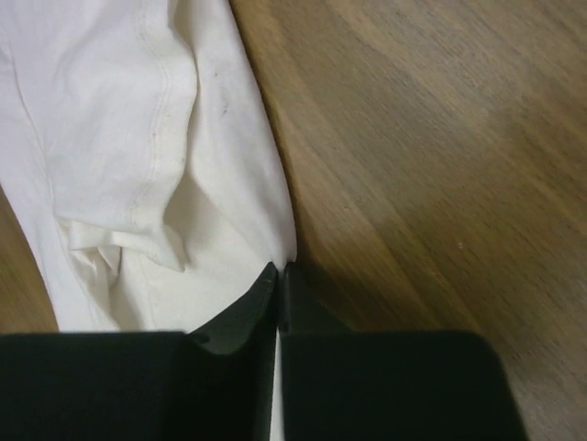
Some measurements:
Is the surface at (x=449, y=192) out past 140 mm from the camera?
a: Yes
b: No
b
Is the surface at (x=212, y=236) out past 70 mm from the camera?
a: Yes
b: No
a
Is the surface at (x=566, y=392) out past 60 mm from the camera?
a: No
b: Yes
b
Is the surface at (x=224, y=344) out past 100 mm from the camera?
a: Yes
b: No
b
